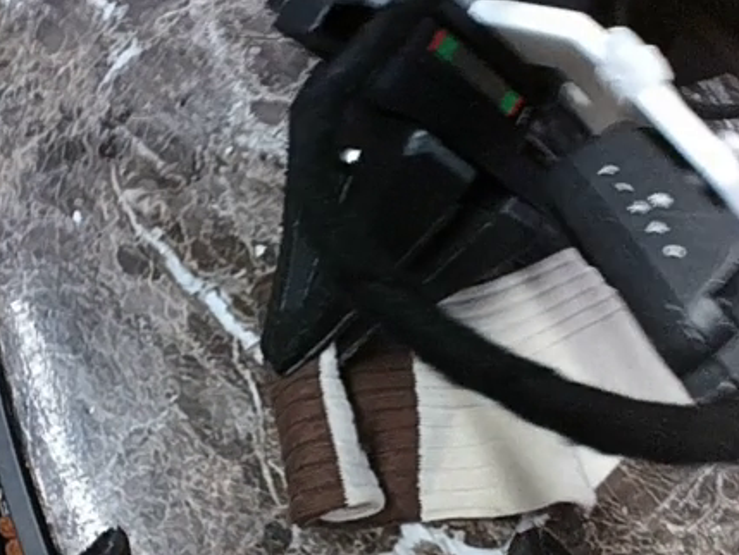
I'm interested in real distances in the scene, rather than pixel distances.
Please give distance of the point at column 142, row 316 from the point at column 37, row 421. Tell me briefly.
I'd say 50 mm.
Please give distance of the point at column 414, row 414 from the point at column 62, row 240. Tell me briefly.
I'd say 137 mm.
Please give distance of the point at column 714, row 531 from the point at column 117, row 71. Tell me briefly.
I'd say 303 mm.
Is the point at column 31, row 42 less than 200 mm out from the lens? (Y/N)
N
